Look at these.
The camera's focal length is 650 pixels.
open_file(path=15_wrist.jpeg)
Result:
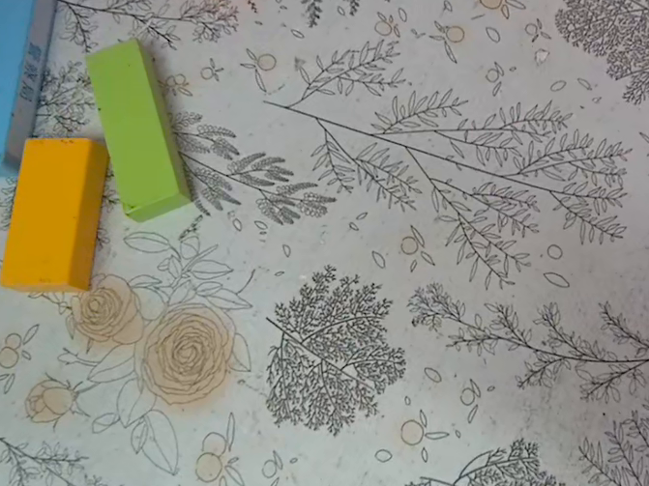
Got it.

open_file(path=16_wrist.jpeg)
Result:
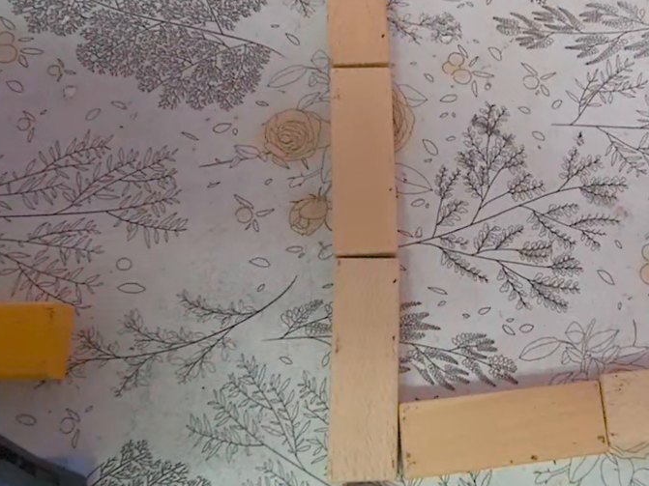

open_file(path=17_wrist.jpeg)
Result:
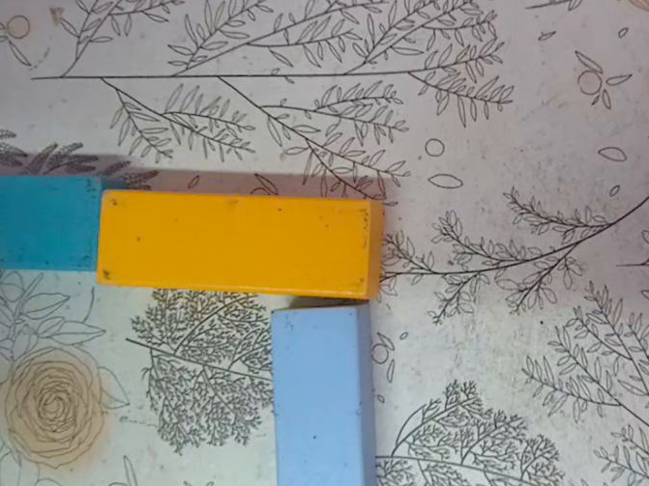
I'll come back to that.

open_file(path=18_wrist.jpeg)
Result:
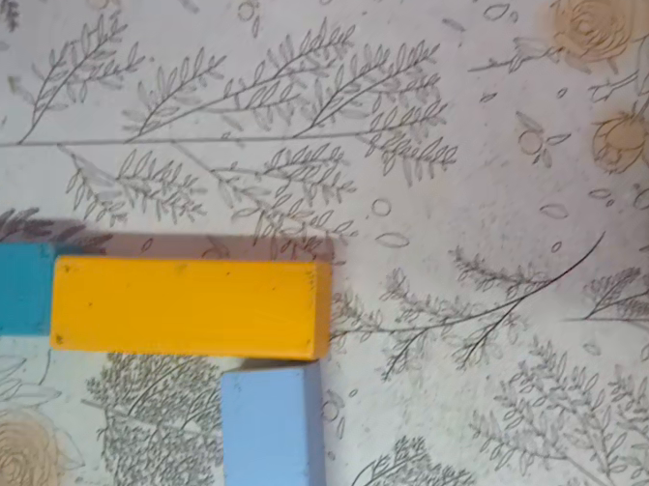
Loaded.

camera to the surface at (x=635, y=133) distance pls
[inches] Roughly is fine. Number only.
8
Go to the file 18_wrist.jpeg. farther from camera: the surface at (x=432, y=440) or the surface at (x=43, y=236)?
surface at (x=43, y=236)
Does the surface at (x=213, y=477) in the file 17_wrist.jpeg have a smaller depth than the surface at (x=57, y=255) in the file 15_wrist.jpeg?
Yes
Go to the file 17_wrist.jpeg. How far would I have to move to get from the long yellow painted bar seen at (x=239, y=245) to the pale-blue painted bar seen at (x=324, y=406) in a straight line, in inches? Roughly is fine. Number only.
2
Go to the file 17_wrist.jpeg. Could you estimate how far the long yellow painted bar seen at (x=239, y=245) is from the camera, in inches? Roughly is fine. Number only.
9
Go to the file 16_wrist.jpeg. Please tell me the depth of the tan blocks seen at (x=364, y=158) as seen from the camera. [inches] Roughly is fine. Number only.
12
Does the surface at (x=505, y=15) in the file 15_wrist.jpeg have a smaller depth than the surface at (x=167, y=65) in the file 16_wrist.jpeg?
Yes
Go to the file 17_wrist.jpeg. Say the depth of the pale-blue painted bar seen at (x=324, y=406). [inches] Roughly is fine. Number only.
8
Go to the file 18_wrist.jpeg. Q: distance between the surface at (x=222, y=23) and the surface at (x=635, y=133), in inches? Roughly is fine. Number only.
6
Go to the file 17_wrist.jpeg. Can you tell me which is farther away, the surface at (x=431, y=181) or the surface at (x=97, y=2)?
surface at (x=97, y=2)
